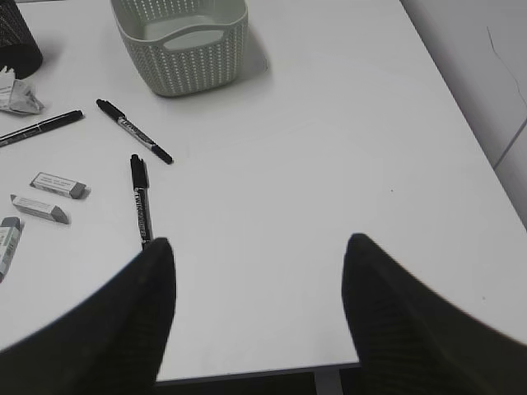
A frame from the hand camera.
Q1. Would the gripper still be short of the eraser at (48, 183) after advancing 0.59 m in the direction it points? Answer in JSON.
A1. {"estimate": false}

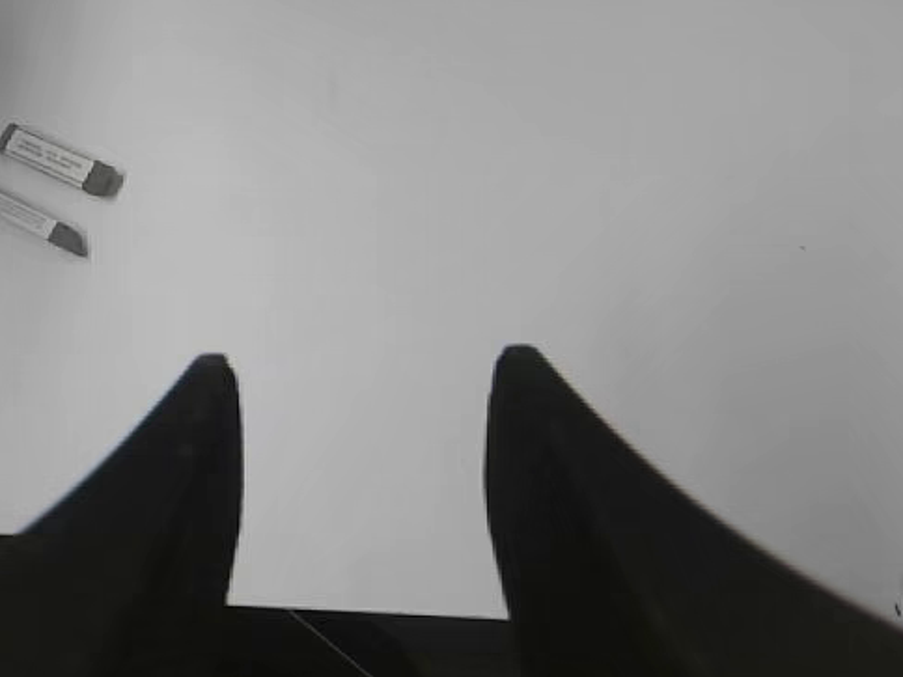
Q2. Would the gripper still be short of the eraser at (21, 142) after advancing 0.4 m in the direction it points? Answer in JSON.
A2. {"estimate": false}

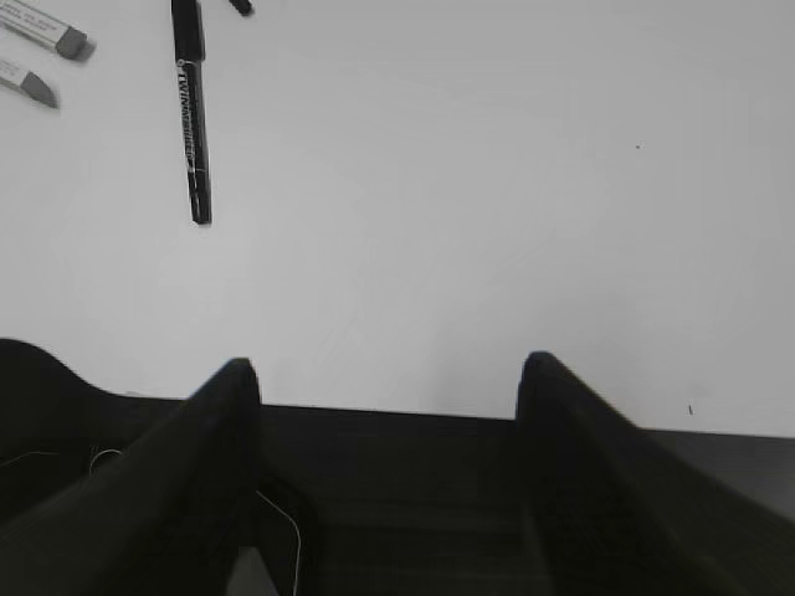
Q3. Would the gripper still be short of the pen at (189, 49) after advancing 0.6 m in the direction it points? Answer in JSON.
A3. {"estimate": false}

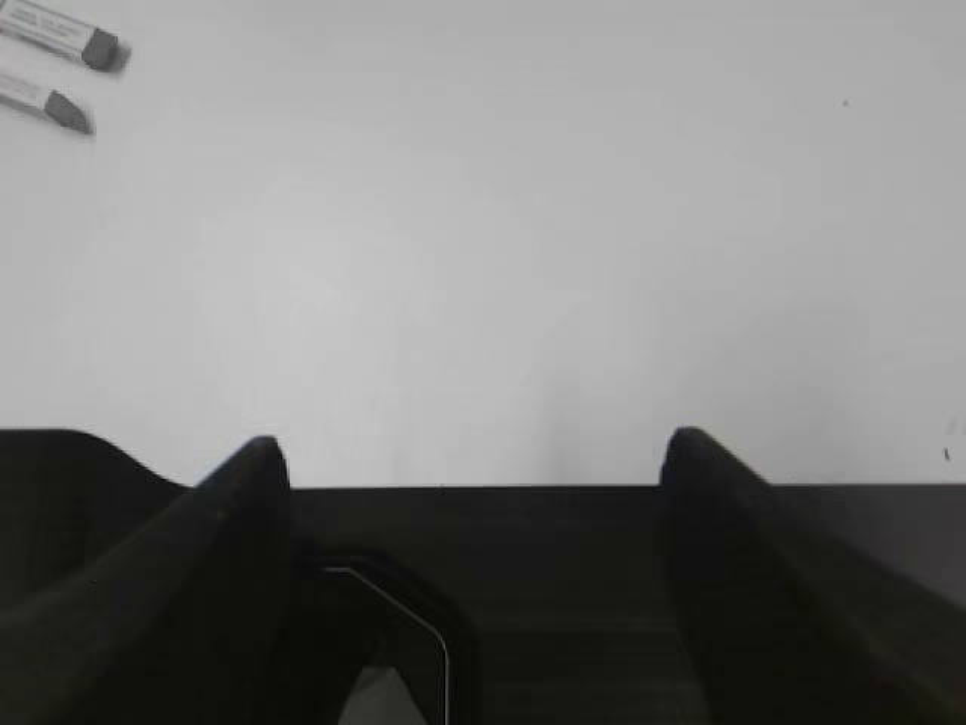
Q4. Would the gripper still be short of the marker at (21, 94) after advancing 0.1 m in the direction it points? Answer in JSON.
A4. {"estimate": true}

